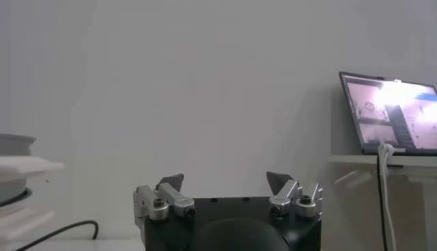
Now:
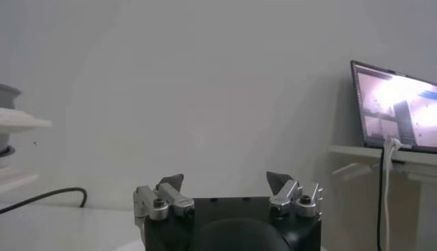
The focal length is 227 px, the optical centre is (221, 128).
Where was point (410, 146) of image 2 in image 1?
[404, 150]
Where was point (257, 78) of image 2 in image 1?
[251, 99]
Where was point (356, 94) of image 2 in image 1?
[348, 103]
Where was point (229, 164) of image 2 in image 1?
[233, 184]
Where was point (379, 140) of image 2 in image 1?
[376, 145]
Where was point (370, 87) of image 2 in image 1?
[361, 95]
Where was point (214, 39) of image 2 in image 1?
[207, 67]
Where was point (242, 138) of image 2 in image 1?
[242, 156]
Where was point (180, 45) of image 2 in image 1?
[176, 76]
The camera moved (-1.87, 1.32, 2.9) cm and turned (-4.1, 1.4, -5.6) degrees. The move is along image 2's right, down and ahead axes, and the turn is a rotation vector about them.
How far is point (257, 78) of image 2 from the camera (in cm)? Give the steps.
Match in image 1: (251, 99)
Lens distortion: small
With the camera's turn undone = (251, 99) rotated by (4.1, -1.4, 5.6) degrees = (249, 85)
Disparity in x = 249 - 257 = -8 px, too small to triangulate
Depth by eye: about 63.6 cm
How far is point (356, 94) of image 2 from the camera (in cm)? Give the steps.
Match in image 1: (348, 103)
Lens distortion: small
With the camera's turn undone = (348, 103) rotated by (4.1, -1.4, 5.6) degrees = (344, 99)
Disparity in x = 344 - 356 = -12 px
Pixels from centre = 344 - 221 = 123 px
Depth = (focal length * move right - pixels from centre * move ahead) / disparity = (227 * (-1.87) - 123 * 2.9) / (-12) = (-424.49 - 356.7) / (-12) = -781.19 / (-12) = 65.1 cm
